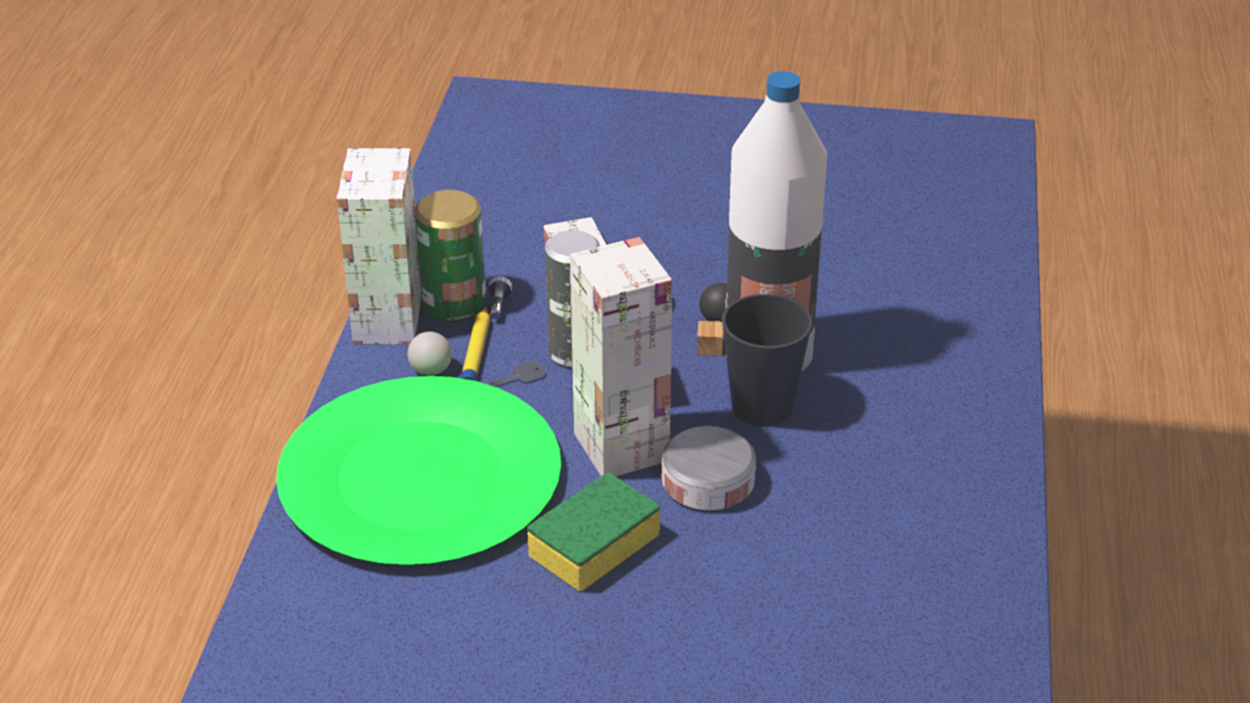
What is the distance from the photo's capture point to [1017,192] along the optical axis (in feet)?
7.124

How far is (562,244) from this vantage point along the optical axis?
185.9 cm

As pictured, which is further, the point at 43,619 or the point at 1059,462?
the point at 1059,462

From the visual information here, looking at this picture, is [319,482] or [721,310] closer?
[319,482]

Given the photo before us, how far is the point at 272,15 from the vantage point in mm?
3851

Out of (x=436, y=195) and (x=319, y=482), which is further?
(x=436, y=195)

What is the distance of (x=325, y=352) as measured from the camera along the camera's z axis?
2.996 m

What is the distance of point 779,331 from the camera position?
1859 mm

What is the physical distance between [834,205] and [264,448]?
105.0cm

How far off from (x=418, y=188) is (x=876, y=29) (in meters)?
1.830

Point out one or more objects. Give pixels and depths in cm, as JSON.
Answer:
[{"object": "marker", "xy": [476, 346], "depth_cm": 192.9}, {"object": "key", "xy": [522, 374], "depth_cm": 191.2}]

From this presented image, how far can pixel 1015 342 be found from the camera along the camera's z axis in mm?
1957

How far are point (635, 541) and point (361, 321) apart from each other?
0.405 metres

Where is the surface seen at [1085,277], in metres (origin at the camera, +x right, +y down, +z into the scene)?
(0.744, -0.119, 3.148)

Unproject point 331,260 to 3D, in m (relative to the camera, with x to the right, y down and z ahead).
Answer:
(-0.481, -0.150, 3.190)

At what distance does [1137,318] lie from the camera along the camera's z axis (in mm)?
3061

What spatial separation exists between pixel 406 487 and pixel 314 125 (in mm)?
1858

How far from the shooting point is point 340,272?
3.162 m
